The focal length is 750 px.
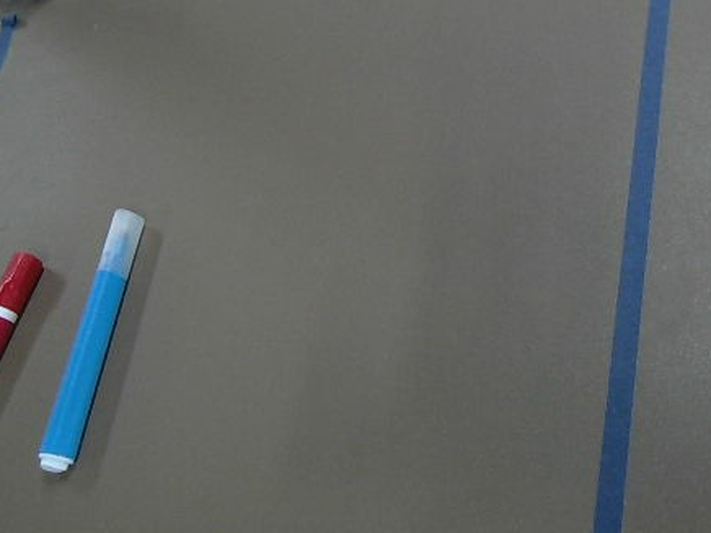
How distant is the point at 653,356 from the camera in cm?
30.0

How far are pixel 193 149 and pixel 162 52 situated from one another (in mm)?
80

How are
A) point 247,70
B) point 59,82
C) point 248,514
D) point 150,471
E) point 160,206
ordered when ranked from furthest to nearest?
point 59,82
point 247,70
point 160,206
point 150,471
point 248,514

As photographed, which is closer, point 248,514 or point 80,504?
point 248,514

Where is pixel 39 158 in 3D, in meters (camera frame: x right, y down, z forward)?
(-0.183, -0.062, 0.450)

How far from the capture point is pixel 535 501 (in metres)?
0.287

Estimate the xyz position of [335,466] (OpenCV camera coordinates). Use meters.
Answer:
(-0.009, 0.085, 0.317)

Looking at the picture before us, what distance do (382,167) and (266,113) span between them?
8.0 centimetres

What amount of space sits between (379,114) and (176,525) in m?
0.223

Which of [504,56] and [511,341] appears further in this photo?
[504,56]

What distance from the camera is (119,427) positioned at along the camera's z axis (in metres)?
0.354

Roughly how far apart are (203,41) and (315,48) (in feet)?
0.242

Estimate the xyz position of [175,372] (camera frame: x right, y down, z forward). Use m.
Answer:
(-0.085, 0.050, 0.359)

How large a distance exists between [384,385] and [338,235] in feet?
0.270

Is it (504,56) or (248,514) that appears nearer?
(248,514)

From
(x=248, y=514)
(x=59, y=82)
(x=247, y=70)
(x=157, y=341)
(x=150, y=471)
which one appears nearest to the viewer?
(x=248, y=514)

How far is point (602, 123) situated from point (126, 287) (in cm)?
25.0

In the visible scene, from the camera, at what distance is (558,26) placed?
0.390 meters

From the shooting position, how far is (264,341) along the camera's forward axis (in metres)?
0.354

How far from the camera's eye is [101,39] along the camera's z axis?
0.482 meters

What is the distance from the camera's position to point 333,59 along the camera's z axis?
423mm

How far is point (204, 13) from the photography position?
467mm

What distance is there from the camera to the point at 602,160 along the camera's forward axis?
0.348m
